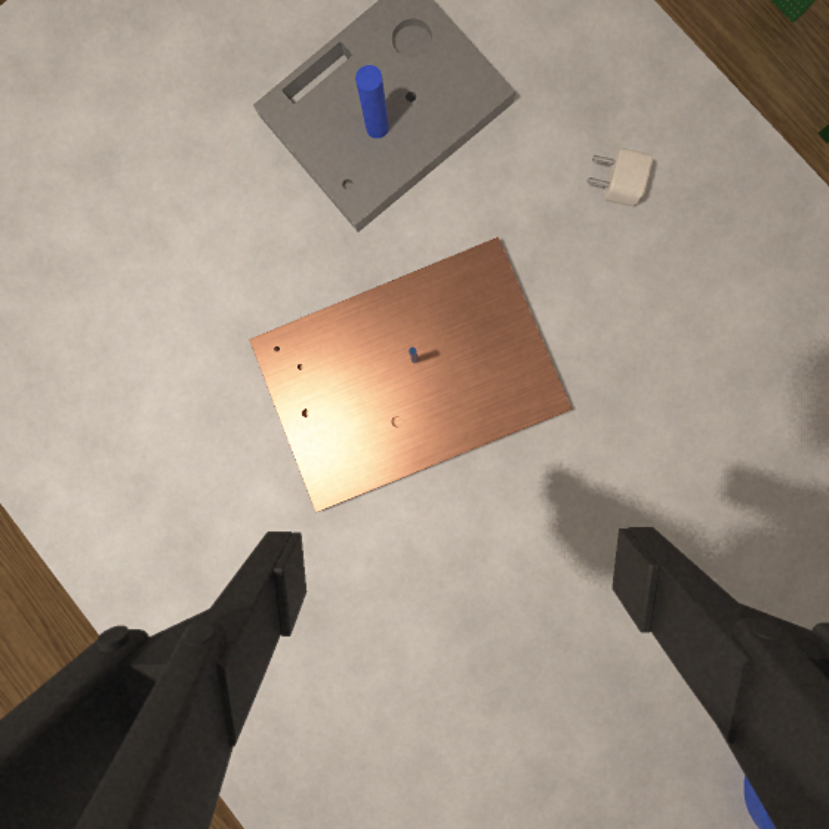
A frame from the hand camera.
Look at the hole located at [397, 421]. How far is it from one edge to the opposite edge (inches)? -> ~0.4 inches
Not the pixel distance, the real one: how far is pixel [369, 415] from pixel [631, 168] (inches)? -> ~11.2 inches
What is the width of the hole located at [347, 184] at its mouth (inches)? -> ~0.4 inches
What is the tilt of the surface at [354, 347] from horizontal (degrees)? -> ~0°
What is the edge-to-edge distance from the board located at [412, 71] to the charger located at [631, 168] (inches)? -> ~3.2 inches
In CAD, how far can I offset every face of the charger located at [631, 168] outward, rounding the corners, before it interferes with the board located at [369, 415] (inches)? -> ~3.3 inches
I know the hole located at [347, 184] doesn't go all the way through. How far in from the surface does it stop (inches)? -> ~0.2 inches
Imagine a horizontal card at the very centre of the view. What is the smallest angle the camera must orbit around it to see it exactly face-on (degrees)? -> ~3°
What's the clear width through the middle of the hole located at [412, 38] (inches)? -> ~1.3 inches
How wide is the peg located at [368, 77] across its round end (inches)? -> ~0.7 inches
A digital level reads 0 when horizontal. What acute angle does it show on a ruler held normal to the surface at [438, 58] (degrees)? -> ~90°
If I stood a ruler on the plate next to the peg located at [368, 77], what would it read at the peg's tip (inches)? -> ~2.0 inches
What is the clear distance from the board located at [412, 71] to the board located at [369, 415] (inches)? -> ~2.1 inches
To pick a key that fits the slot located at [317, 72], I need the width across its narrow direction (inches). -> ~0.6 inches
